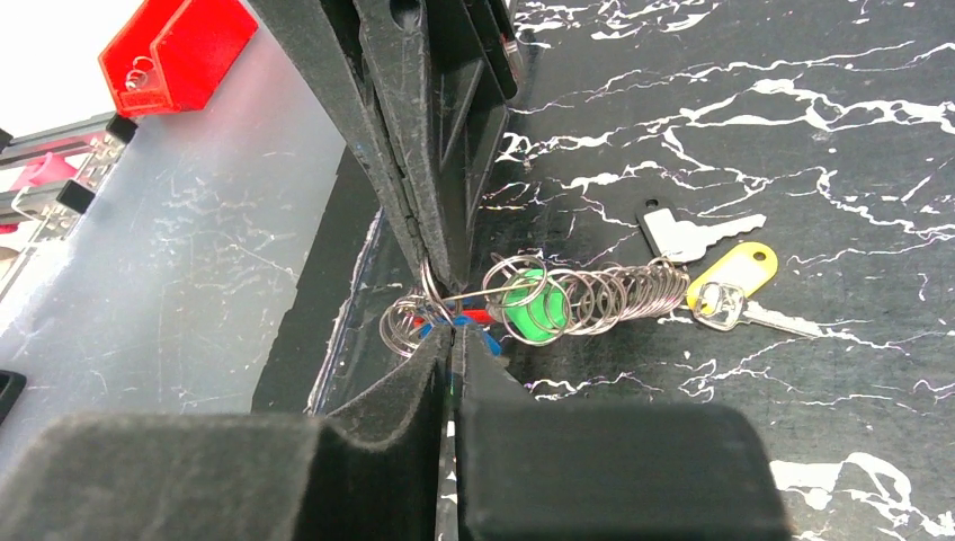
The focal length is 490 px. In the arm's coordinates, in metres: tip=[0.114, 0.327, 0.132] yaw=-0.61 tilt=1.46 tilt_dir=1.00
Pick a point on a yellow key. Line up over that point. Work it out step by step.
Yellow key: pixel (744, 269)
Going straight down, the gripper lands at: (547, 432)
Offset right in the picture ≈ 0.107 m
Offset up in the picture ≈ 0.065 m
Picture right, in the arm's axes = (cos(yaw), sin(yaw)) = (cos(-0.61), sin(-0.61)) = (0.820, -0.573)
Picture up, in the arm's axes = (-sin(yaw), cos(yaw)) = (0.573, 0.820)
Move = offset right × picture right + offset up × picture up = 0.107 × (0.820, -0.573) + 0.065 × (0.573, 0.820) = (0.125, -0.008) m
Target = tip + move = (0.114, 0.327) + (0.125, -0.008) = (0.239, 0.319) m
Distance to move = √(0.125² + (-0.008)²) = 0.125 m
Lined up before the move (within 0.02 m)? 0.125 ≥ 0.02, so no
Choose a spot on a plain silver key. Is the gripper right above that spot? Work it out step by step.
Plain silver key: pixel (724, 309)
Going straight down, the gripper lands at: (547, 432)
Offset right in the picture ≈ 0.093 m
Offset up in the picture ≈ 0.044 m
Picture right, in the arm's axes = (cos(yaw), sin(yaw)) = (cos(-0.61), sin(-0.61)) = (0.820, -0.573)
Picture up, in the arm's axes = (-sin(yaw), cos(yaw)) = (0.573, 0.820)
Move = offset right × picture right + offset up × picture up = 0.093 × (0.820, -0.573) + 0.044 × (0.573, 0.820) = (0.101, -0.017) m
Target = tip + move = (0.114, 0.327) + (0.101, -0.017) = (0.215, 0.310) m
Distance to move = √(0.101² + (-0.017)²) = 0.102 m
Lined up (within 0.02 m)? 0.102 ≥ 0.02, so no
